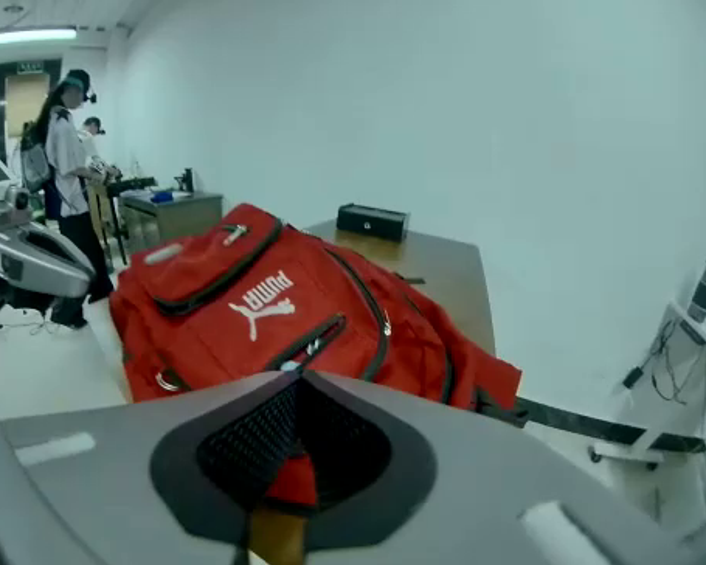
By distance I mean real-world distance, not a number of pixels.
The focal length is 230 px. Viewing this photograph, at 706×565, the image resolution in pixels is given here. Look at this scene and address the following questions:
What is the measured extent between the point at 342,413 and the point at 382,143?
1.013m

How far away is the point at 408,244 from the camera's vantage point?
31.30 inches

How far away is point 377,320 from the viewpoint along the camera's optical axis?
11.98 inches

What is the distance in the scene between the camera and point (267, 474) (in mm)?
74

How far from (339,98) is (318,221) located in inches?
23.19

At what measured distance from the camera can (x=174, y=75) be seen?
115.2 cm

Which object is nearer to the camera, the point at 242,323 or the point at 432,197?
the point at 242,323

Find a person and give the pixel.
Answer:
(69, 166)

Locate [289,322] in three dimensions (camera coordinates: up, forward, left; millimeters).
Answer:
(-41, 228, 63)

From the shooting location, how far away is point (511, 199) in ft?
2.514

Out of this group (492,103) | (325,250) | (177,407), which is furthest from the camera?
(492,103)

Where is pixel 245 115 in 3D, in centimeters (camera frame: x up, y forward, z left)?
(98.5, 107.7, 59.4)

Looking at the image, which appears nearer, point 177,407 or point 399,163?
point 177,407

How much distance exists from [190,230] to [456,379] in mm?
1639

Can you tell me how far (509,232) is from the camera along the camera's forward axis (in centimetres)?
81.1

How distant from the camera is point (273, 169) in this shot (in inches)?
45.22

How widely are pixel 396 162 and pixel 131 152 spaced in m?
3.298

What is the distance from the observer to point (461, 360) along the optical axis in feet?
0.828
